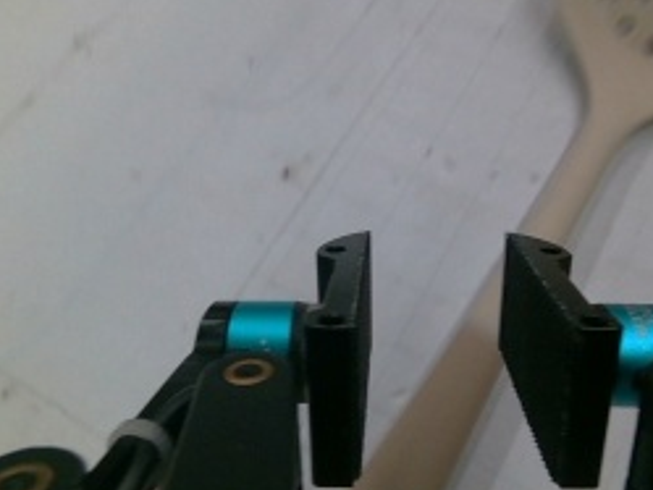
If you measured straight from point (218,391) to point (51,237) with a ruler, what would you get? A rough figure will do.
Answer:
17 cm.
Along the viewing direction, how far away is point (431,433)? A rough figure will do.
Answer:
16 cm.
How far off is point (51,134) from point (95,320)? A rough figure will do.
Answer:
9 cm.
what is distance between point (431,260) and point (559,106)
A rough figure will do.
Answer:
8 cm.
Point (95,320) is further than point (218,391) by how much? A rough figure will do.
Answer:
13 cm.
